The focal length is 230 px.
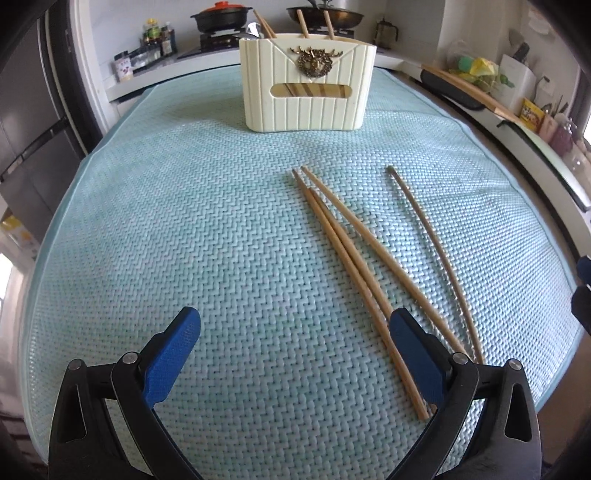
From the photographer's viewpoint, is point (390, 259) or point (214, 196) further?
point (214, 196)

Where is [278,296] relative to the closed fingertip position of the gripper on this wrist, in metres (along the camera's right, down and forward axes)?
(-0.010, 0.000, 0.019)

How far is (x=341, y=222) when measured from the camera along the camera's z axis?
0.612 ft

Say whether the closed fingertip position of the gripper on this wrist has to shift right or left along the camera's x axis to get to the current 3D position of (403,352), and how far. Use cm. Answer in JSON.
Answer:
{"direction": "right", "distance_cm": 5.2}

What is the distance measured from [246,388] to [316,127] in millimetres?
289

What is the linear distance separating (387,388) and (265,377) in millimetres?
75

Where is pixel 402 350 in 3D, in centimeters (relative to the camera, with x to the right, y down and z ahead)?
(5.1, 5.0, 9.0)

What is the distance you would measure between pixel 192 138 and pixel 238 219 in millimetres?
177

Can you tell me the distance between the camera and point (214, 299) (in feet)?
0.483

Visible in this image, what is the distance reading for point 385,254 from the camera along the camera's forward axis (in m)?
0.159

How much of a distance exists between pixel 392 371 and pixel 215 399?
0.109m

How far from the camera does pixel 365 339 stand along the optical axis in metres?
0.131

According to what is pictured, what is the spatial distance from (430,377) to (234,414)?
10.7 centimetres

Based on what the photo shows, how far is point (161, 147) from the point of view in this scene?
10.23 inches

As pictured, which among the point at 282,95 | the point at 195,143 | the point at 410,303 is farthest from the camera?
the point at 195,143

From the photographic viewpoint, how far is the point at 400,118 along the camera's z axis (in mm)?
320

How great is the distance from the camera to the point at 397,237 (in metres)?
0.175

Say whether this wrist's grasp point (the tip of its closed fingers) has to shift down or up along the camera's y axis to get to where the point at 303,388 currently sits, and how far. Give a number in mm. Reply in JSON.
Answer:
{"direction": "down", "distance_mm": 49}

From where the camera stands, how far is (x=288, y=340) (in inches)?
5.21

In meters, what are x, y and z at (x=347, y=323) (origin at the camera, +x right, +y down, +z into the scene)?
(0.035, 0.051, 0.139)

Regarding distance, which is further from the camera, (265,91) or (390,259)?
(265,91)

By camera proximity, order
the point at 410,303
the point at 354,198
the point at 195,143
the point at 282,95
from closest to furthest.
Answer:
the point at 410,303 < the point at 354,198 < the point at 282,95 < the point at 195,143

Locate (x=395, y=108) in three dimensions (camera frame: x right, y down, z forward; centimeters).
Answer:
(19.8, -26.5, 35.4)

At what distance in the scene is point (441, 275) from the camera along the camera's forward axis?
0.522 ft

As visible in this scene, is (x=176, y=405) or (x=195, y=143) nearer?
(x=176, y=405)

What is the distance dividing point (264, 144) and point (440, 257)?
0.738ft

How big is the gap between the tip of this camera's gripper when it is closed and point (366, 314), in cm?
5.1
